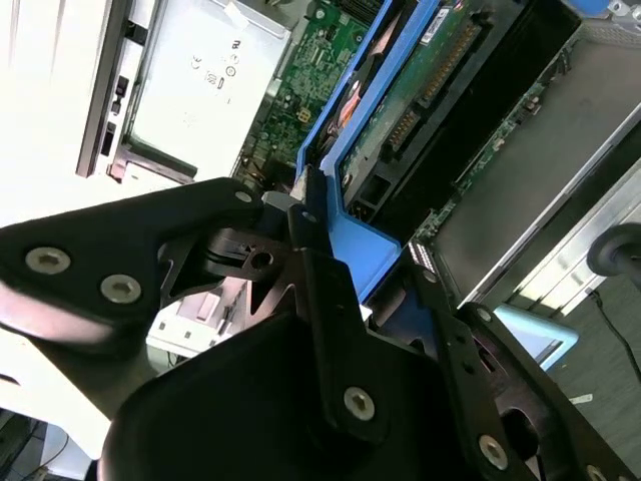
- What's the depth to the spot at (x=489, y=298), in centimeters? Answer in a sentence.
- The distance between the lens and the spot at (x=489, y=298) is 34.6 cm.
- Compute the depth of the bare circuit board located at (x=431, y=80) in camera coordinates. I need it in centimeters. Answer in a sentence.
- The distance from the camera to the bare circuit board located at (x=431, y=80) is 11.7 cm.
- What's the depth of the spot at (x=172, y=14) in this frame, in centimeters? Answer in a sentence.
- The distance from the camera to the spot at (x=172, y=14) is 24.5 cm.
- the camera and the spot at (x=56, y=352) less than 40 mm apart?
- no
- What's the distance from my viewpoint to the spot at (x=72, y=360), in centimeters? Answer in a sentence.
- The spot at (x=72, y=360) sits 6.3 cm from the camera.
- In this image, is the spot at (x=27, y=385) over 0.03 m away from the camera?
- yes
